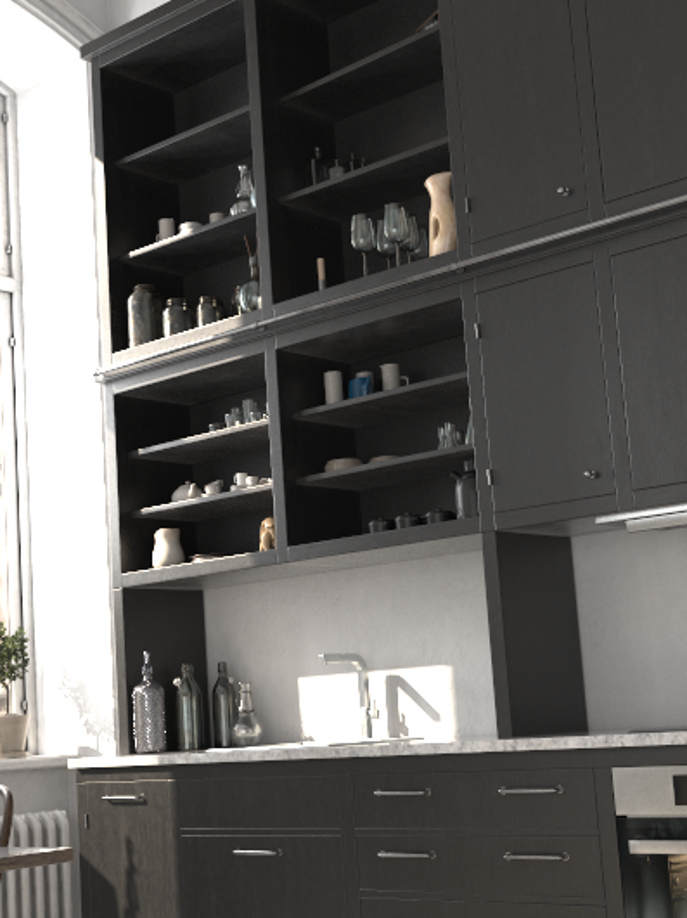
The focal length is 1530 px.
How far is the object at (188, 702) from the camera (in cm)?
537.8
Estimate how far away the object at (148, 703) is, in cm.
533.7
